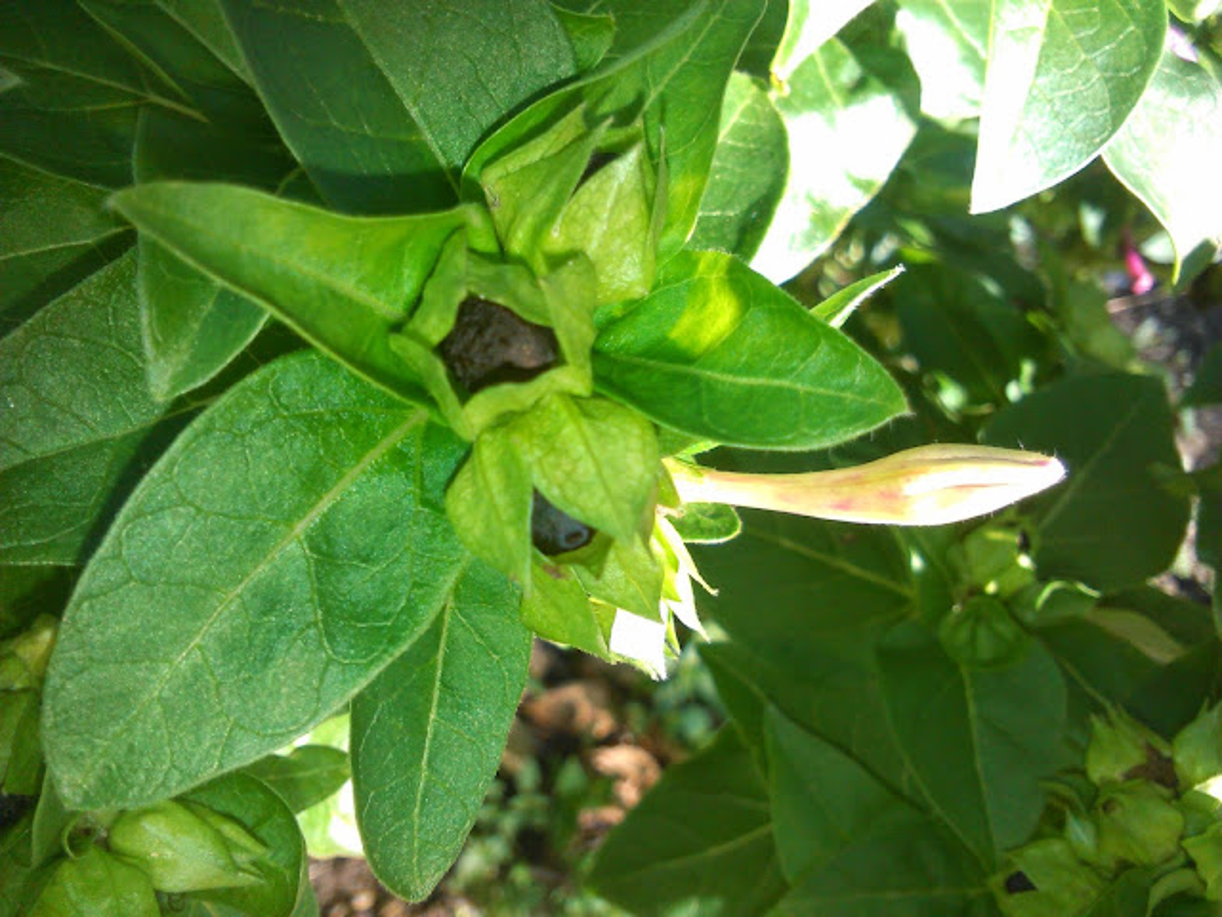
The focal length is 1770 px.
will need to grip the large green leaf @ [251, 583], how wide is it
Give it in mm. 20 mm, roughly.
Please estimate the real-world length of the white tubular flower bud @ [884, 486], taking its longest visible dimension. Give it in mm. Roughly 28 mm at its longest.
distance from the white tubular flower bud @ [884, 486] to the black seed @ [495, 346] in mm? Straight line: 32 mm.
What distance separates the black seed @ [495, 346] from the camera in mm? Around 118 mm.
